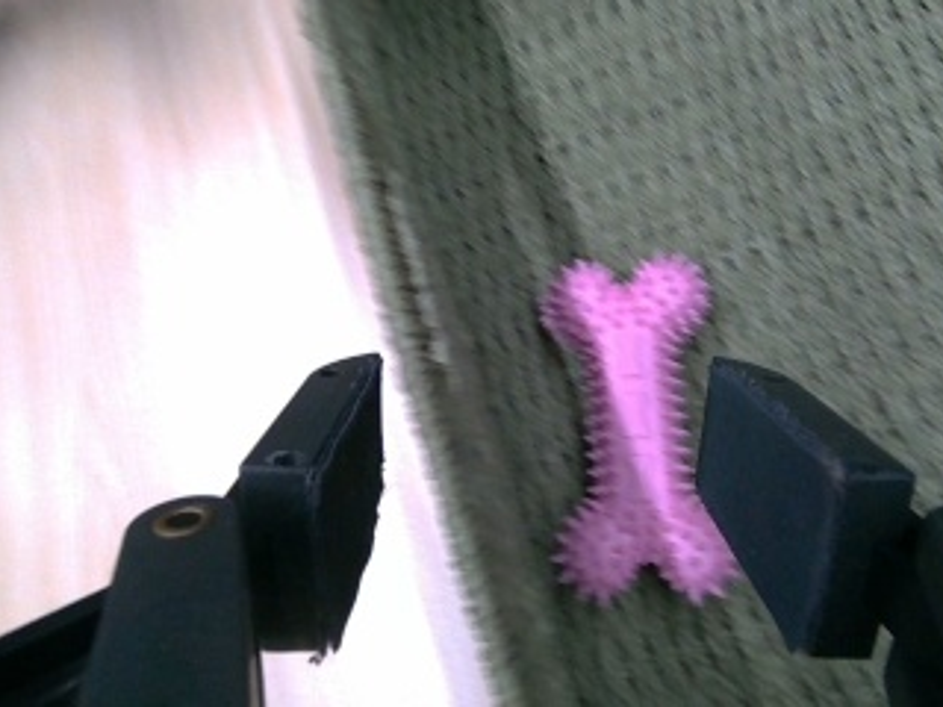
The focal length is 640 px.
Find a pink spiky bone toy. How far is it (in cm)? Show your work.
Position in the image: (629, 422)
Edges: (628, 281), (645, 563)
Size in the image = √((645 - 628)² + (563 - 281)²) = 283 px
True size ≈ 9.5 cm
Depth = focal length × true size / size in the image = 640 × 9.5 / 283 = 21.5 cm
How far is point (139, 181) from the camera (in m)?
0.32
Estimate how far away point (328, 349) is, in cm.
27.6
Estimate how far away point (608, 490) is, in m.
0.21
